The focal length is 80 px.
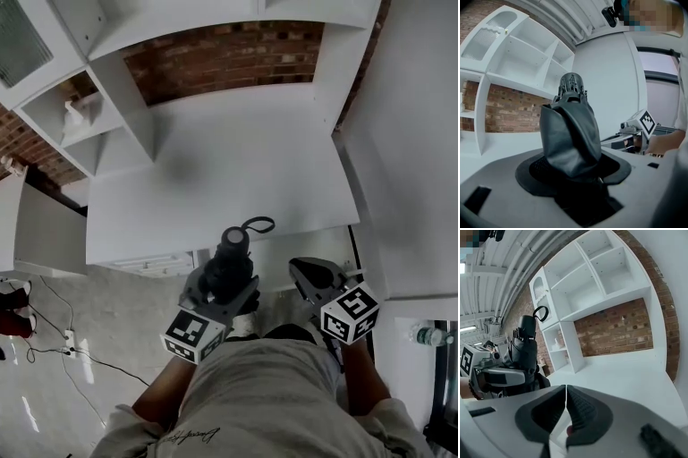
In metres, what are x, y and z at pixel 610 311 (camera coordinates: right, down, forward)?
(0.369, -0.326, 0.747)

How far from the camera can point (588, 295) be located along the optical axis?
0.747 meters

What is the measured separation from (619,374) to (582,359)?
43.4 cm

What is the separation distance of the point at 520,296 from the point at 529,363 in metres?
2.256

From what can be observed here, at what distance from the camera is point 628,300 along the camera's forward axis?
55.7 cm

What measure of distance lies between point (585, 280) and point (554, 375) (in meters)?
1.032

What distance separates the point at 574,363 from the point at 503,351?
256.2 centimetres

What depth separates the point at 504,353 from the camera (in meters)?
2.003

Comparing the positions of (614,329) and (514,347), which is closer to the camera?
(514,347)

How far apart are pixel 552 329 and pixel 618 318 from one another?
714 millimetres

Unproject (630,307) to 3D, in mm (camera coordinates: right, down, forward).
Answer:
(529, -338, 644)

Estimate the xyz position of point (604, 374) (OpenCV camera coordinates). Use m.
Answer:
(0.246, 0.240, 0.597)

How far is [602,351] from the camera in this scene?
2.913 ft

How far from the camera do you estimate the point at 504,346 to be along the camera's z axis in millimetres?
2056

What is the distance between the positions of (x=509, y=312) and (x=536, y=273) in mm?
2236

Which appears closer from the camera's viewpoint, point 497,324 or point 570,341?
point 570,341

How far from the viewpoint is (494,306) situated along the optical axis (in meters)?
1.989

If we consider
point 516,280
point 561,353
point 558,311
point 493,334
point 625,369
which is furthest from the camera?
point 493,334

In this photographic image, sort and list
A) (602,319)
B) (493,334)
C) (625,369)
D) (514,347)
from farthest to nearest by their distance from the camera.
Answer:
(493,334) > (602,319) > (625,369) > (514,347)

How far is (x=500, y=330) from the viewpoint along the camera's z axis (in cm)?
320.5

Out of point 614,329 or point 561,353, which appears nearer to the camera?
point 614,329

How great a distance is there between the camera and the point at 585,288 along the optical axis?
2.432ft

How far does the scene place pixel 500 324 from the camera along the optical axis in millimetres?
2658
